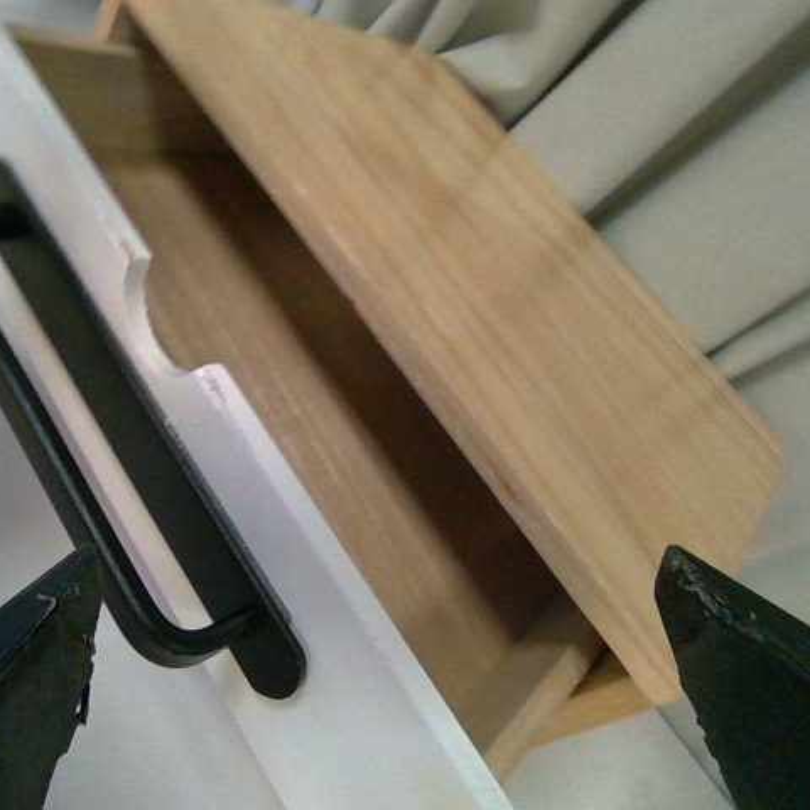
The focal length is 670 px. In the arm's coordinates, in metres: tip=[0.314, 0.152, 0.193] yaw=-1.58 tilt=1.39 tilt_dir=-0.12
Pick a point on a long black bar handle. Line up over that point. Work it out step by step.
Long black bar handle: at (169, 645)
Spot straight below the gripper: (234, 676)
Offset right in the picture ≈ 0.001 m
Offset up in the picture ≈ 0.026 m
Picture right, in the arm's axes = (cos(yaw), sin(yaw)) = (cos(-1.58), sin(-1.58)) = (-0.009, -1.000)
Picture up, in the arm's axes = (-sin(yaw), cos(yaw)) = (1.000, -0.009)
Move = offset right × picture right + offset up × picture up = 0.001 × (-0.009, -1.000) + 0.026 × (1.000, -0.009) = (0.026, -0.001) m
Goal = tip + move = (0.314, 0.152) + (0.026, -0.001) = (0.340, 0.151) m
Distance to move = √(0.026² + (-0.001)²) = 0.026 m
Already lined up (within 0.02 m)? 0.026 ≥ 0.02, so no
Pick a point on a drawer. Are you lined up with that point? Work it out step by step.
Drawer: at (405, 515)
Spot straight below the gripper: (234, 676)
Offset right in the picture ≈ 0.107 m
Offset up in the picture ≈ 0.130 m
Picture right, in the arm's axes = (cos(yaw), sin(yaw)) = (cos(-1.58), sin(-1.58)) = (-0.009, -1.000)
Picture up, in the arm's axes = (-sin(yaw), cos(yaw)) = (1.000, -0.009)
Move = offset right × picture right + offset up × picture up = 0.107 × (-0.009, -1.000) + 0.130 × (1.000, -0.009) = (0.129, -0.108) m
Goal = tip + move = (0.314, 0.152) + (0.129, -0.108) = (0.443, 0.044) m
Distance to move = √(0.129² + (-0.108)²) = 0.168 m
Lined up (within 0.02 m)? 0.168 ≥ 0.02, so no
